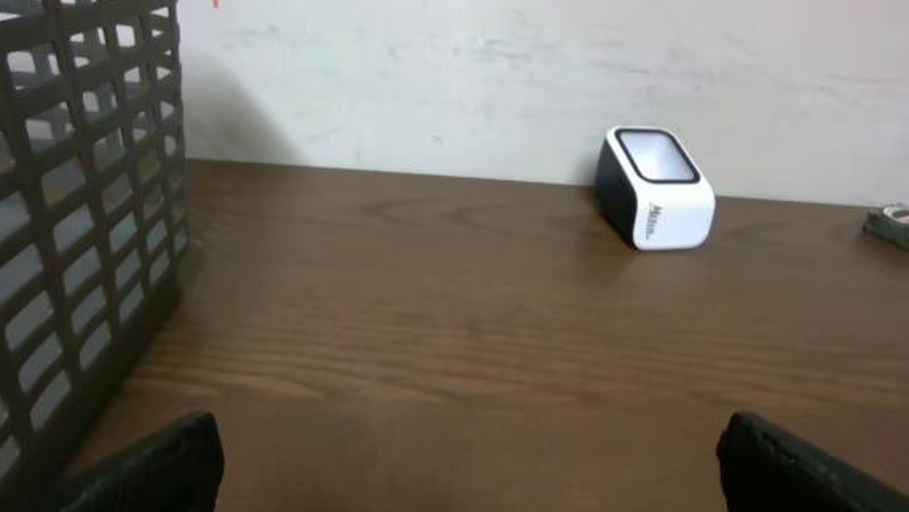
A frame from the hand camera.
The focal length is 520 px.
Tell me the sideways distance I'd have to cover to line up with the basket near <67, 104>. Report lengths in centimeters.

17.0 to the left

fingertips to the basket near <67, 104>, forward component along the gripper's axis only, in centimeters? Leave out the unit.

15.5

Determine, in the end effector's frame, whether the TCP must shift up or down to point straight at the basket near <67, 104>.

up

